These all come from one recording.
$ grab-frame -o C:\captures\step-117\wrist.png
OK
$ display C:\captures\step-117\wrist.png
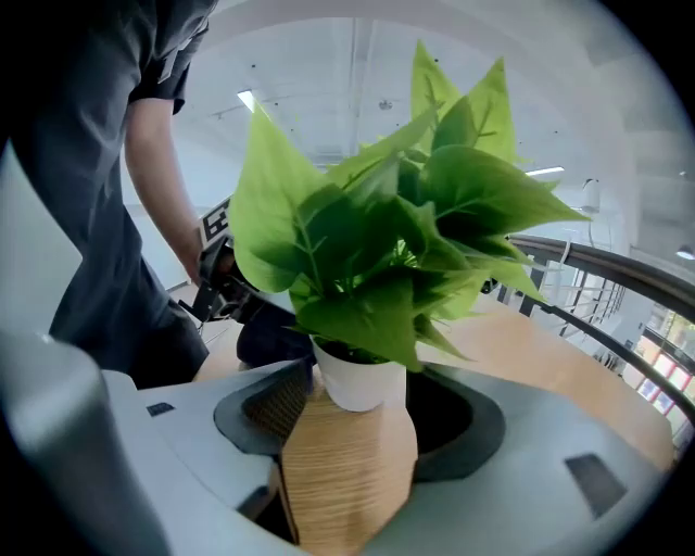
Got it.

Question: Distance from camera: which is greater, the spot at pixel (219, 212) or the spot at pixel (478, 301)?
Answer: The spot at pixel (478, 301).

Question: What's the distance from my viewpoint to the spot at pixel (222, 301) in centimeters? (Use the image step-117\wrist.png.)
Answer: 16.9 centimetres.

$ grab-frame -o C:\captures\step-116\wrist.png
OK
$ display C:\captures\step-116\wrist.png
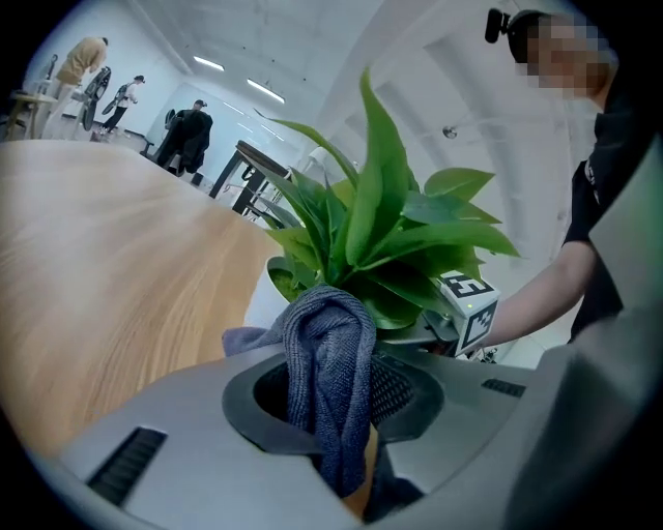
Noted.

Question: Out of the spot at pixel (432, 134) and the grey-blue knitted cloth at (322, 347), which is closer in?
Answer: The grey-blue knitted cloth at (322, 347).

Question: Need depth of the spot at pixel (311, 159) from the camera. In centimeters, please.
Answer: 72.9 centimetres.

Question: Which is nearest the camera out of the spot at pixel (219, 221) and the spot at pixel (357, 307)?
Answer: The spot at pixel (357, 307).

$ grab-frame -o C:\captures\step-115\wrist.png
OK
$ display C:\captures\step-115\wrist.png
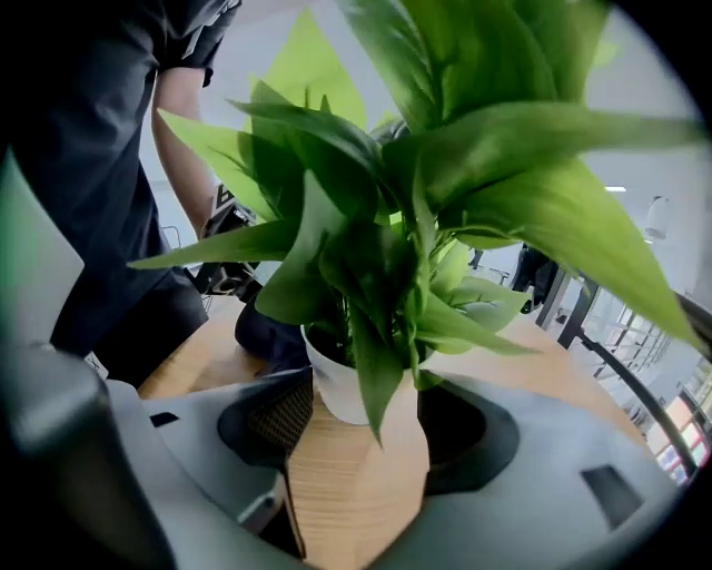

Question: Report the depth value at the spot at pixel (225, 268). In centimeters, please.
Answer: 16.2 centimetres.

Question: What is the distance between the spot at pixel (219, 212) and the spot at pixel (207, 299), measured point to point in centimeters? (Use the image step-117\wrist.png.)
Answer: 11.3 centimetres.

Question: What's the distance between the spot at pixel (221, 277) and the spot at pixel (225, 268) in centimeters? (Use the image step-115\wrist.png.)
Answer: 1.1 centimetres.

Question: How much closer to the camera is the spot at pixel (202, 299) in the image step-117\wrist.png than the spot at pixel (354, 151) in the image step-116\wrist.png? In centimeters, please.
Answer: 393.4 centimetres.

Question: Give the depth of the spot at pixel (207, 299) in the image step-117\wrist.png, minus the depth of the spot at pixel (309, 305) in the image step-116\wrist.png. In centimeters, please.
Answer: 8.0 centimetres.

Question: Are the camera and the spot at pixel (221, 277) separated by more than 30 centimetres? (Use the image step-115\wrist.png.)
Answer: No.

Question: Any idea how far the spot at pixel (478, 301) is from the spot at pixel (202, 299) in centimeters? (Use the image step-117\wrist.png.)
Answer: 70.8 centimetres.

